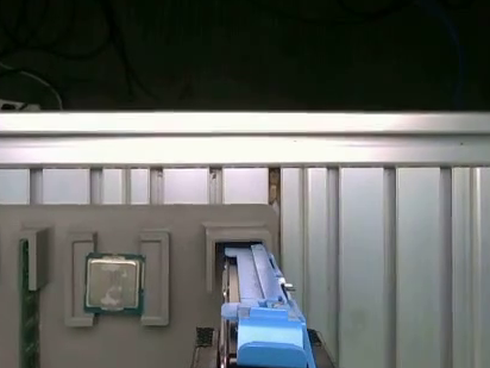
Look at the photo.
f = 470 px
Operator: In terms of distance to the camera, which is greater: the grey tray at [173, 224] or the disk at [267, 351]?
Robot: The grey tray.
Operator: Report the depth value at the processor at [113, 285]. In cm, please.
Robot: 29 centimetres.
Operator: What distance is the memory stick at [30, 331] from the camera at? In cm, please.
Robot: 29 centimetres.
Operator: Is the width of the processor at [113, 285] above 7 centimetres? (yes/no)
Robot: No.
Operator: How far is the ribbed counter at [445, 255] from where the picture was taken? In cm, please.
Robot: 33 centimetres.
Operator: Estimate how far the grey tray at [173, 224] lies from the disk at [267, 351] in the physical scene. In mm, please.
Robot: 192 millimetres.
